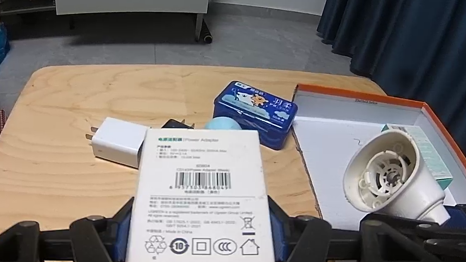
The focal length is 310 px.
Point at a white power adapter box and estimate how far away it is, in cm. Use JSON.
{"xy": [200, 221], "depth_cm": 11.8}
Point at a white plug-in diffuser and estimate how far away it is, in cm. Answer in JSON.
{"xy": [387, 178], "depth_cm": 16.1}
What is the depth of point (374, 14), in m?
1.16
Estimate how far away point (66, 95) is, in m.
0.37
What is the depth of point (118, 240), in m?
0.10
